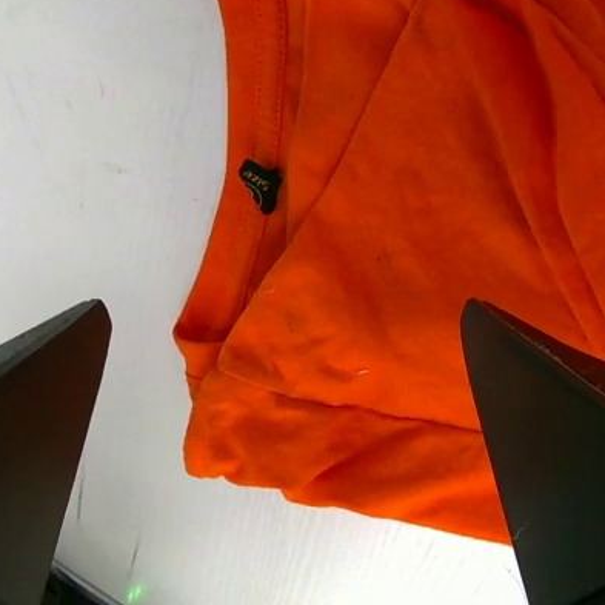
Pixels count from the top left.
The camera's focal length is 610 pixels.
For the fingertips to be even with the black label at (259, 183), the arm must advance 7.3 centimetres.
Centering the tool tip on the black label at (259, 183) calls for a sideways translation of 0.9 centimetres left.
